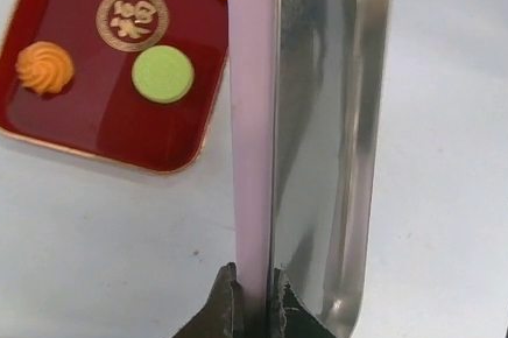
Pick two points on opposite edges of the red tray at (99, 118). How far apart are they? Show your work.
Physical size ≈ 16.4 cm
Opposite edges: (10, 19), (222, 72)
Apparent size = sqrt((222 - 10)^2 + (72 - 19)^2) = 219 px
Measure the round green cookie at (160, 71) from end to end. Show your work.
Physical size ≈ 4.6 cm
Opposite edges: (141, 52), (183, 94)
Apparent size = sqrt((183 - 141)^2 + (94 - 52)^2) = 59 px
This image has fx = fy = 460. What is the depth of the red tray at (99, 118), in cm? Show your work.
Depth = focal length * physical size / apparent size = 460 * 16.4 / 219 = 34.4 cm
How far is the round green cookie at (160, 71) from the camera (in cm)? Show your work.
Depth = focal length * physical size / apparent size = 460 * 4.6 / 59 = 35.9 cm
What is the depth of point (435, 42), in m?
0.37
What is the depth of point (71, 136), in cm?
34.6
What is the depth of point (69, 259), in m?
0.34
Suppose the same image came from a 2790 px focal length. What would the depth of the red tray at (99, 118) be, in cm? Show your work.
Depth = focal length * physical size / apparent size = 2790 * 16.4 / 219 = 208.9 cm
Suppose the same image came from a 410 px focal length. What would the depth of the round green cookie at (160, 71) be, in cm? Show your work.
Depth = focal length * physical size / apparent size = 410 * 4.6 / 59 = 32.0 cm
